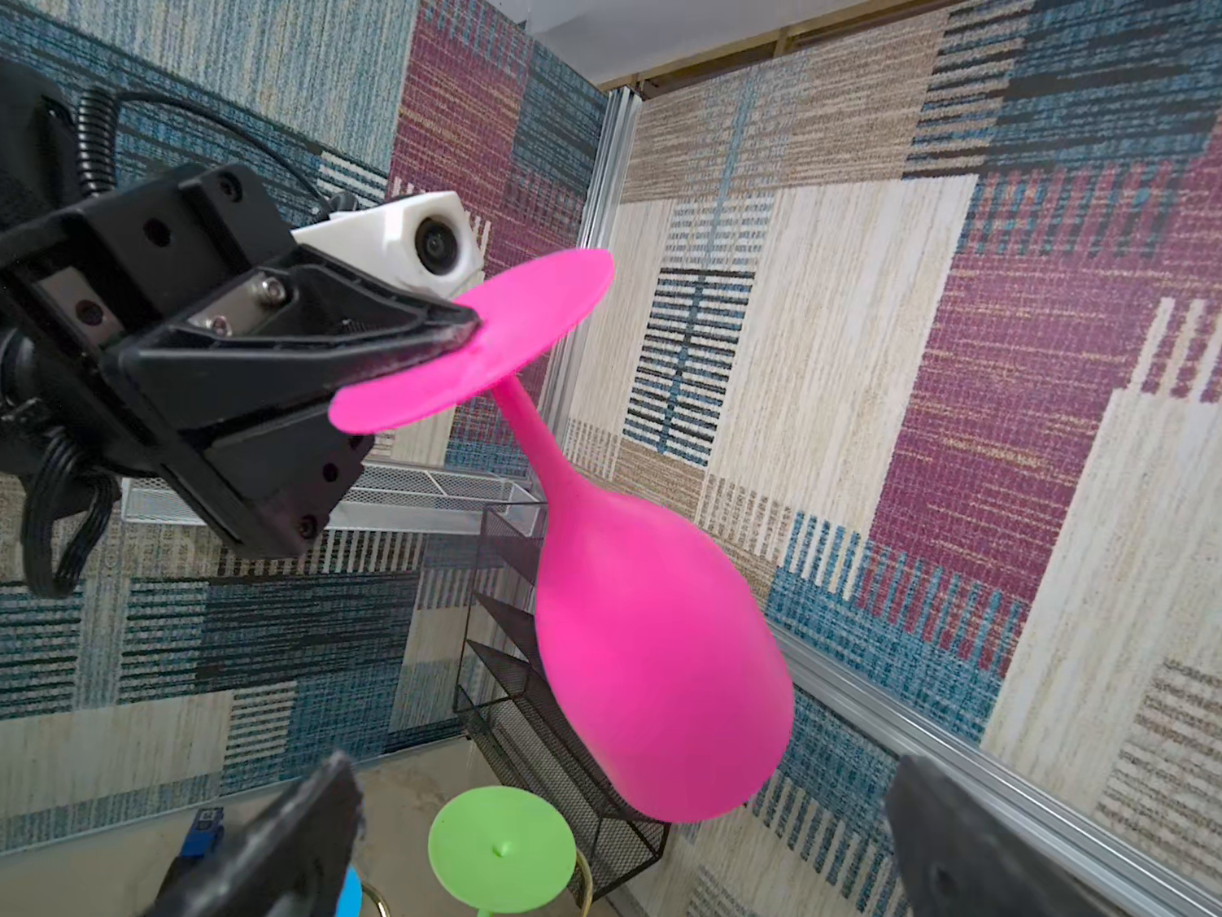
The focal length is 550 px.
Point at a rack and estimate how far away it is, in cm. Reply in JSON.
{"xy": [630, 839], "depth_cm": 66.0}
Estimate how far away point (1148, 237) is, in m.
0.379
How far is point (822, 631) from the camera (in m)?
0.549
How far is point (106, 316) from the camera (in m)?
0.149
